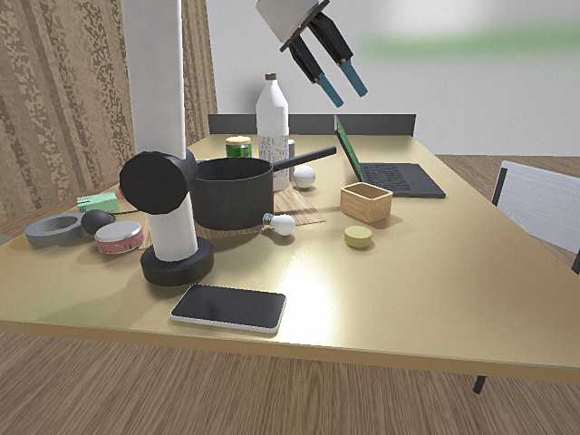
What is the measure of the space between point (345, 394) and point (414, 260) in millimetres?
995

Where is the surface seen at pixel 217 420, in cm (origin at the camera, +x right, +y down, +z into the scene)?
(-28.6, 79.4, 122.7)

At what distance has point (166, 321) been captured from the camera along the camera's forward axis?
444 mm

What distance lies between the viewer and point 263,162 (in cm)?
78.9

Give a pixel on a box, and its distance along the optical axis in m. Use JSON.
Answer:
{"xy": [98, 202], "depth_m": 0.783}

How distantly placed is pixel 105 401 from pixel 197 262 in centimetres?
121.4

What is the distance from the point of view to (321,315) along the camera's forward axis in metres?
0.449

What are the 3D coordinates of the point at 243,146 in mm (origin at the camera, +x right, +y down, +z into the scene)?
(-144, -220, 969)

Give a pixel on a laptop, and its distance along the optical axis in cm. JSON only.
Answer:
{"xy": [391, 174], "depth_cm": 100.6}

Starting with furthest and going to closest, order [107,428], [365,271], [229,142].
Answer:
[107,428], [229,142], [365,271]

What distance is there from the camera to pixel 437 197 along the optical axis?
847mm

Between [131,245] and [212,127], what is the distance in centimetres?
129.2

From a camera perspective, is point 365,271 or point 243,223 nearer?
point 365,271

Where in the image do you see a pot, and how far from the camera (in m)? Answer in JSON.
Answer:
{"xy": [239, 195], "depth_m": 0.657}

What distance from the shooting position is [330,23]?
397 millimetres

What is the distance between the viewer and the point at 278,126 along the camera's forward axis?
2.761 ft

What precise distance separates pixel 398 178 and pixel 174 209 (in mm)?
719

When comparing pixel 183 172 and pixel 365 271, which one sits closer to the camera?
pixel 183 172

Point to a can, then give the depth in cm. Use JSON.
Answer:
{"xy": [119, 237], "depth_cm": 59.5}

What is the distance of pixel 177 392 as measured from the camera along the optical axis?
1.334m

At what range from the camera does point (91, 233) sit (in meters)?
0.661
